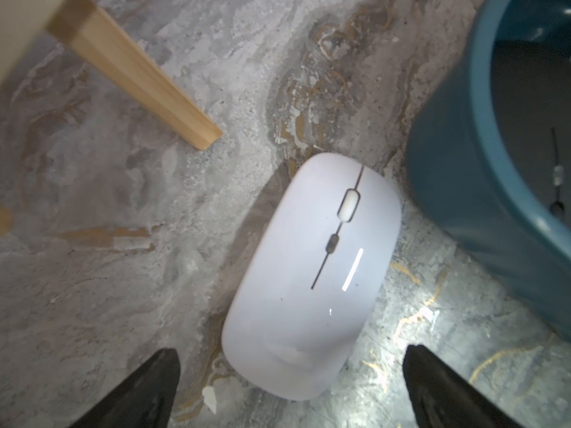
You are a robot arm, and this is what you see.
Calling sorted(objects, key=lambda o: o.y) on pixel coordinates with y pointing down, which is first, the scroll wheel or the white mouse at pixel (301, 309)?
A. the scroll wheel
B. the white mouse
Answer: A.
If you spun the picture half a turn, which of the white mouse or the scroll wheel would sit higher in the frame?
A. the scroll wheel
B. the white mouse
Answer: B.
